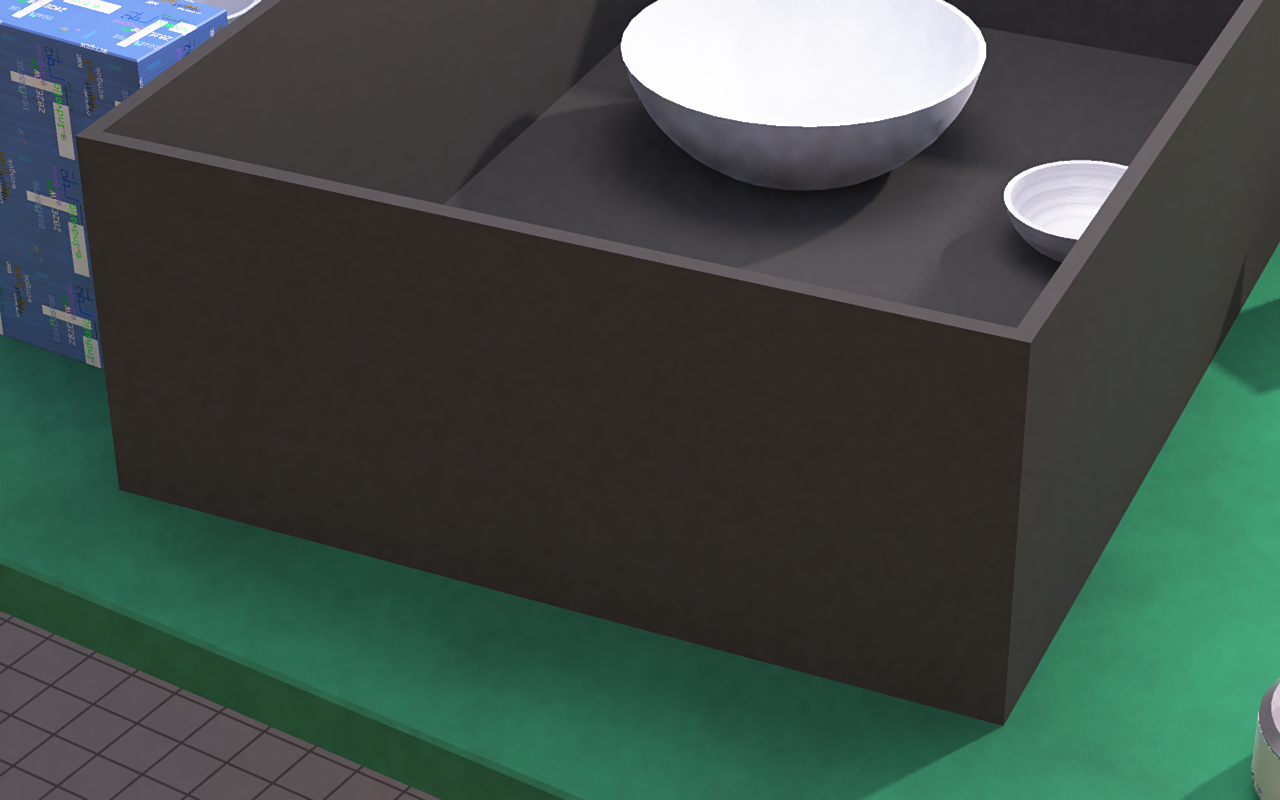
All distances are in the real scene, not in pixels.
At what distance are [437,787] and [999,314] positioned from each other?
0.400m

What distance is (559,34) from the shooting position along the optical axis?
1.557 m

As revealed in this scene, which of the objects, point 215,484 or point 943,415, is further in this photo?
point 215,484

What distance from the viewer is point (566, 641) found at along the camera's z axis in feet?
3.821

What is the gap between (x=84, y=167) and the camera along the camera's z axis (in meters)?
1.177

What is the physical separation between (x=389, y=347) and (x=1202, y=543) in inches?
13.72

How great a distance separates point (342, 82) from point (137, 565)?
0.264 metres

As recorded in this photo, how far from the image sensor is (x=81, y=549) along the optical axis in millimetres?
1223

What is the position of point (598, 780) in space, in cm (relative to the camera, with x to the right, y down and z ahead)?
(-1.5, 14.2, 109.1)

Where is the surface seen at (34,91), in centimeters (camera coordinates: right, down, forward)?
(-26.5, -13.5, 128.2)

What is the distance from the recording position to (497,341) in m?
1.130

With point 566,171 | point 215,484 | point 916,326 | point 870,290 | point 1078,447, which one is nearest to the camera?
point 916,326

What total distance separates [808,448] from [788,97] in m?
0.499

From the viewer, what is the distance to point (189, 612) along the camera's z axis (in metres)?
1.184

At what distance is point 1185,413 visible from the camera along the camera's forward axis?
1.305 m

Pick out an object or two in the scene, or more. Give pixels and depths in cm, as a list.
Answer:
- bowl [803, 83]: 156.0 cm

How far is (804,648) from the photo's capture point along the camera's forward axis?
1.140 meters

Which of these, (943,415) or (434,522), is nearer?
(943,415)
